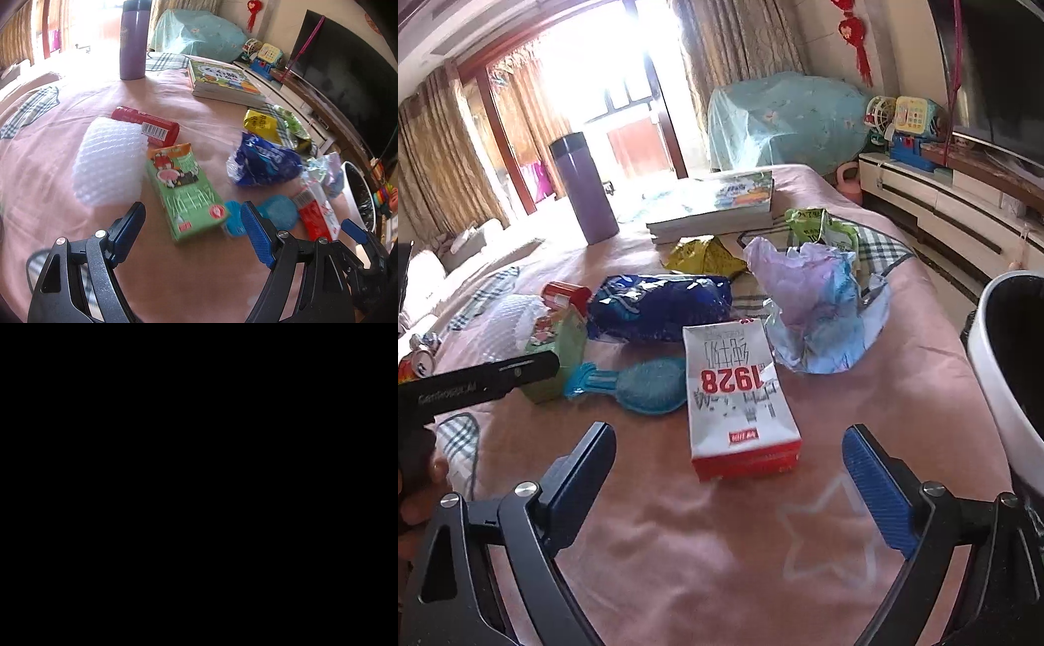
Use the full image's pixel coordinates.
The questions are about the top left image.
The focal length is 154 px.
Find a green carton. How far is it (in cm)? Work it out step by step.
Position in the image: (185, 188)
Endpoints: (160, 197), (207, 179)
Size in the image = √((207 − 160)² + (197 − 179)²) = 50 px
Physical size ≈ 4.3 cm
Distance = focal length × physical size / size in the image = 154 × 4.3 / 50 = 13.2 cm
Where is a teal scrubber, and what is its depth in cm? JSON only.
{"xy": [278, 211], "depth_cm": 14.0}
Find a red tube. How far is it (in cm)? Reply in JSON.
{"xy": [148, 125], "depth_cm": 16.8}
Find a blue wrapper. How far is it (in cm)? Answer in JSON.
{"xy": [263, 162], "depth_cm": 13.5}
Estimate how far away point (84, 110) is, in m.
0.198
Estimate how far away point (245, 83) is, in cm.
31.6
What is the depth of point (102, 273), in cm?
4.4
